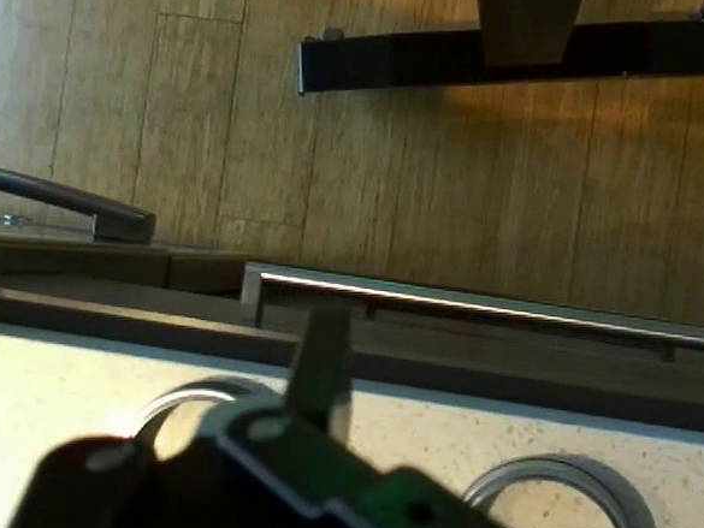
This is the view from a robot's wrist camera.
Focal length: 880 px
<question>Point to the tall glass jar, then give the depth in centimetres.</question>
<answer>I don't see the tall glass jar anywhere in the frame.</answer>
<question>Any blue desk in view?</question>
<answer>no</answer>
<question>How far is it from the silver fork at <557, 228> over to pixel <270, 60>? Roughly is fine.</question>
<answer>I don't see any silver fork in this image.</answer>
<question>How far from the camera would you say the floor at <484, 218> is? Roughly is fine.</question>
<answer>About 130 cm.</answer>
